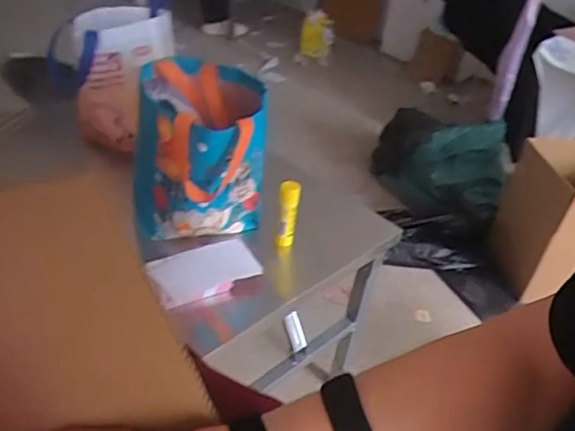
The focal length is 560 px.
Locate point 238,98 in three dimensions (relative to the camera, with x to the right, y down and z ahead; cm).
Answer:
(-9.0, -21.5, 102.6)

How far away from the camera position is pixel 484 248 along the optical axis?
70.66 inches

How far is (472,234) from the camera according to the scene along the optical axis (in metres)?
1.822

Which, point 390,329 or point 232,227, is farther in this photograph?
point 390,329

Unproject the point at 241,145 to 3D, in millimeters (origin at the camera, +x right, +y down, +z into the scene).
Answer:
(-68, -103, 820)

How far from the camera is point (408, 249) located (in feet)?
5.599

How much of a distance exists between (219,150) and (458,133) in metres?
1.304

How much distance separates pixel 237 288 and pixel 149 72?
0.382 m

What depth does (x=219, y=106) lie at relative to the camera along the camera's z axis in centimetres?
105.3

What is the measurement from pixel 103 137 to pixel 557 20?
172.0 centimetres

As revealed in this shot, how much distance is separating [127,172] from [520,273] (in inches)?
48.20

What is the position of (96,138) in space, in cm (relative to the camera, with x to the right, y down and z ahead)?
(-39.2, -15.9, 114.7)

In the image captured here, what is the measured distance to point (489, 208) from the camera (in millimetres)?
1893

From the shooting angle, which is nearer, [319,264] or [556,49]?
[319,264]

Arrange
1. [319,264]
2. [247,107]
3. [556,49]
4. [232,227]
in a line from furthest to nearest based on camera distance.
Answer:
1. [556,49]
2. [319,264]
3. [247,107]
4. [232,227]

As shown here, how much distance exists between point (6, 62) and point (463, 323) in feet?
7.295

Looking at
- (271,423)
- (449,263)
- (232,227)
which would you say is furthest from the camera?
(449,263)

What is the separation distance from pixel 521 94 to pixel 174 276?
5.525 feet

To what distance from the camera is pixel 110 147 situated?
1120mm

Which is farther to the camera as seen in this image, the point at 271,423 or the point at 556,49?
the point at 556,49

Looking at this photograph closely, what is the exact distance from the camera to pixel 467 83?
268.1cm

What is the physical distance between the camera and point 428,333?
1579 millimetres

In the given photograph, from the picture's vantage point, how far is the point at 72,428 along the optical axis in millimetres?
405
